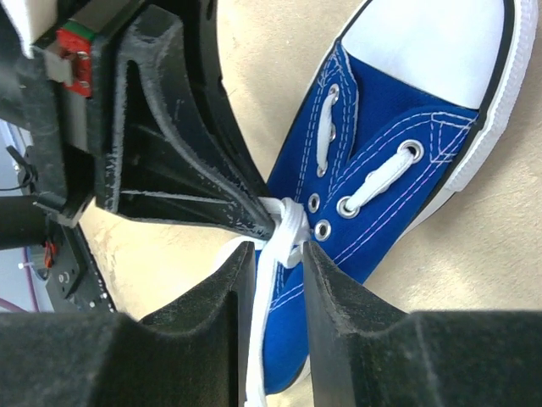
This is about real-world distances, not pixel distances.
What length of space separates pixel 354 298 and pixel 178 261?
0.824 ft

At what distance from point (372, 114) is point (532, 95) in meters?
0.067

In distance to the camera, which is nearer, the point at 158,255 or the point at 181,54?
the point at 181,54

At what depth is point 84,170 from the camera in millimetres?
154

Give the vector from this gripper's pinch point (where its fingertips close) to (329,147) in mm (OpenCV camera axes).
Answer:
(24, -44, 21)

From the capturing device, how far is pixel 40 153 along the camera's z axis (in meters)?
0.130

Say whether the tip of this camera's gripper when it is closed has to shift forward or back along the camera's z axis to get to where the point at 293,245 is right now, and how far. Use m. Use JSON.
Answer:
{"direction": "forward", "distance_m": 0.019}

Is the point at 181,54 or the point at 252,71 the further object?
the point at 252,71

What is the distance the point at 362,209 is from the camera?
153mm

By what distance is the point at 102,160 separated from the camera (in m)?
0.141

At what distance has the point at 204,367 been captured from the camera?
5.6 centimetres

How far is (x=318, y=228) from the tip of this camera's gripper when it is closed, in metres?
0.025

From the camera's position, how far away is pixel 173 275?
0.321m

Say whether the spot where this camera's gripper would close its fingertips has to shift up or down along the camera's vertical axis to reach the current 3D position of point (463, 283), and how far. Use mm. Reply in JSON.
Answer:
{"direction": "down", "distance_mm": 20}

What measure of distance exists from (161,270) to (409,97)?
26.5cm

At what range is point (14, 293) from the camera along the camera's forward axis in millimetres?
586

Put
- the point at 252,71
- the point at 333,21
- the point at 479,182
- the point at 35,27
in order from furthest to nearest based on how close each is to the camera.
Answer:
the point at 252,71
the point at 333,21
the point at 479,182
the point at 35,27

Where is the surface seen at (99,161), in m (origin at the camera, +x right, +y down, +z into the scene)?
(-0.066, -0.016, 0.143)

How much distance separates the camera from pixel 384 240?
0.152 metres

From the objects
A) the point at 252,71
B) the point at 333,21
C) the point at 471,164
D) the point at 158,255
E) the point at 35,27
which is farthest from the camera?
the point at 158,255

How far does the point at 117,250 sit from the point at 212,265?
148mm

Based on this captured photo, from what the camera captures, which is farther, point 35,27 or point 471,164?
point 471,164

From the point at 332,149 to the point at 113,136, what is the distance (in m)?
0.092

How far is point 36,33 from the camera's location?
9.5 centimetres

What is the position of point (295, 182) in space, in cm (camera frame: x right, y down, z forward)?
(1.3, -1.1, 19.0)

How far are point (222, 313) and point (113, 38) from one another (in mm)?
76

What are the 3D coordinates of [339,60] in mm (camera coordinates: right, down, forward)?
(30, -64, 164)
